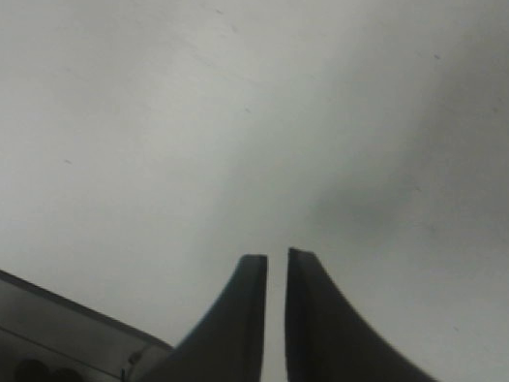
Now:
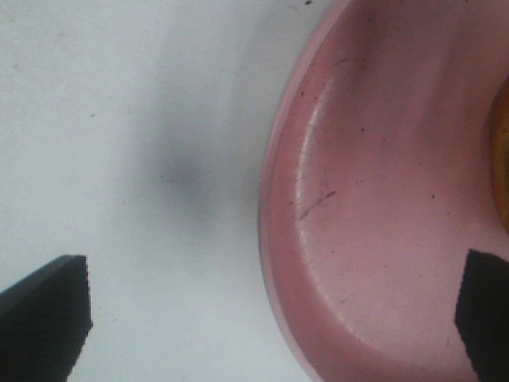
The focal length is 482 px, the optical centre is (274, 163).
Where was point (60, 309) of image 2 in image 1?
on the gripper
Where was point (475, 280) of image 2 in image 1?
on the gripper
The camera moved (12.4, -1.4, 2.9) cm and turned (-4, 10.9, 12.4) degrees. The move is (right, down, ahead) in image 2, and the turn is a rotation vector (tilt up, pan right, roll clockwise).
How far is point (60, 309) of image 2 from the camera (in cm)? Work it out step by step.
Same point in image 1: it moves with the camera, so can't triangulate
Depth by eye ≈ 10.3 cm
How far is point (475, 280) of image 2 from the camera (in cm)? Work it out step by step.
Same point in image 1: it moves with the camera, so can't triangulate
Depth by eye ≈ 11.3 cm
